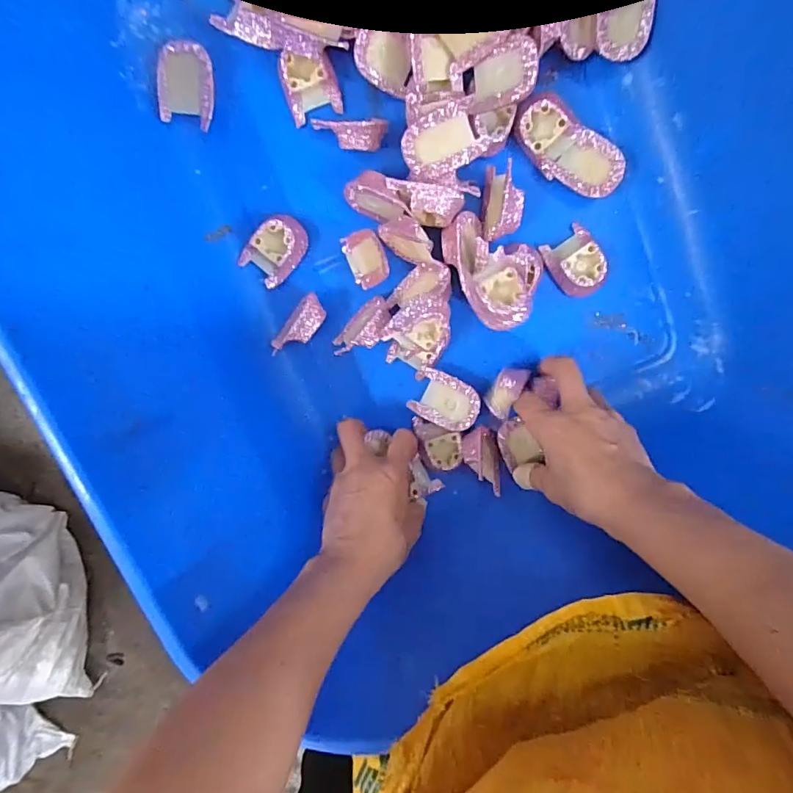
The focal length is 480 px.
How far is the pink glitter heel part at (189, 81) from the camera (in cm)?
36.2
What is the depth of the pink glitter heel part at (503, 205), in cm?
36.8
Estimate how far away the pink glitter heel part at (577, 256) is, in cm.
38.8
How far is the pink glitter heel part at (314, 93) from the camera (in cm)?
36.2
